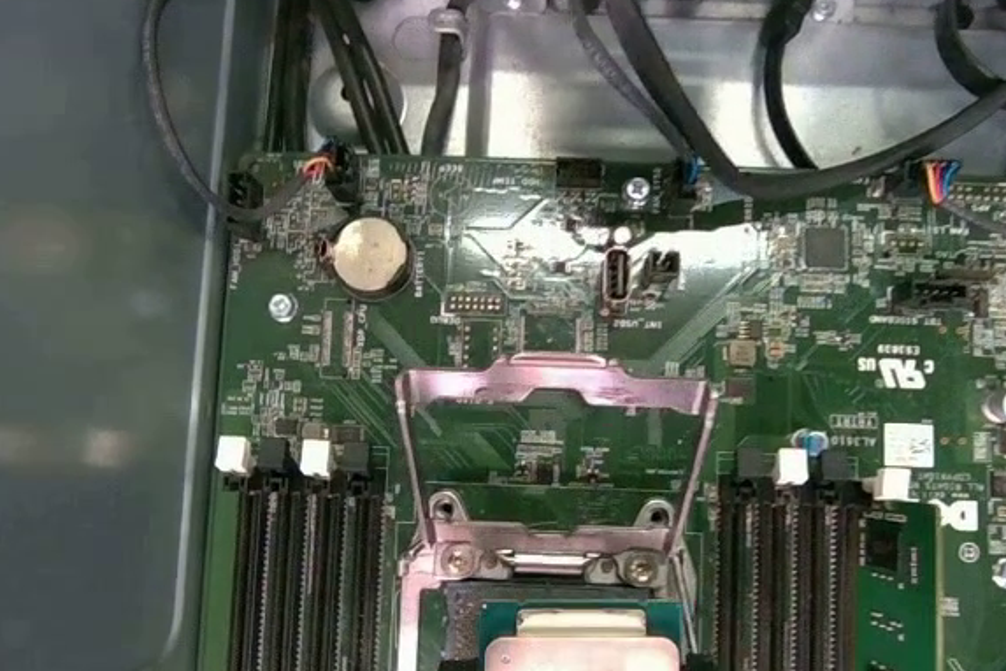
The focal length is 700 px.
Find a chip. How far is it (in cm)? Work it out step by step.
Location: (826, 245)
Edge pixels: (803, 248), (847, 248)
Apparent span = 847 − 803 = 44 px
Physical span ≈ 1.2 cm
Distance = focal length × physical span ÷ apparent span = 700 × 1.2 ÷ 44 = 19.1 cm
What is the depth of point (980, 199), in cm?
19.0
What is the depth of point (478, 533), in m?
0.178
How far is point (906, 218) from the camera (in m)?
0.190
